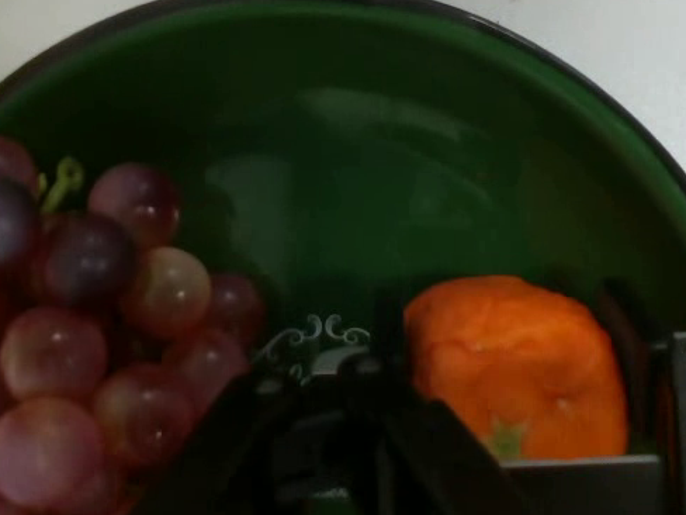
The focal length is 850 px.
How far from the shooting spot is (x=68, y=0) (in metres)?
0.215

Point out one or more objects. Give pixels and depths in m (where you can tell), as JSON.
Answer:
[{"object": "orange fruit", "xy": [518, 363]}, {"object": "green plate", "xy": [336, 172], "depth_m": 0.232}]

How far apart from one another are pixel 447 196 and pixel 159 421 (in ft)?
0.320

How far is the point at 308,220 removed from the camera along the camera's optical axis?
0.228 m

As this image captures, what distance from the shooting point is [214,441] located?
0.403 feet

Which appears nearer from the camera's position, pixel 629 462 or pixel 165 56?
pixel 629 462

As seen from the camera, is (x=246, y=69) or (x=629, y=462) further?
(x=246, y=69)

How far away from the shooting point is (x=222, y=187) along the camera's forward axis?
22.3 centimetres

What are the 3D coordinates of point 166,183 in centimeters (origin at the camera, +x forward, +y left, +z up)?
(20.6, 4.3, 1.8)

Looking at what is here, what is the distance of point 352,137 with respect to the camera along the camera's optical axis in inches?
9.02

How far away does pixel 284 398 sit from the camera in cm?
13.5

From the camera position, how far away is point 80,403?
0.600 ft

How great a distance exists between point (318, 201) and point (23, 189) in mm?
76

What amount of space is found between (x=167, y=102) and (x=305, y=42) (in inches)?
1.47

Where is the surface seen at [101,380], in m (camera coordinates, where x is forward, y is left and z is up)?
(0.188, 0.052, -0.027)

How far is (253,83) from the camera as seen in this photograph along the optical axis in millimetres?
213

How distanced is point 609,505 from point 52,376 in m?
0.118

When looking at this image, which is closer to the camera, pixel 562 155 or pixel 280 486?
pixel 280 486
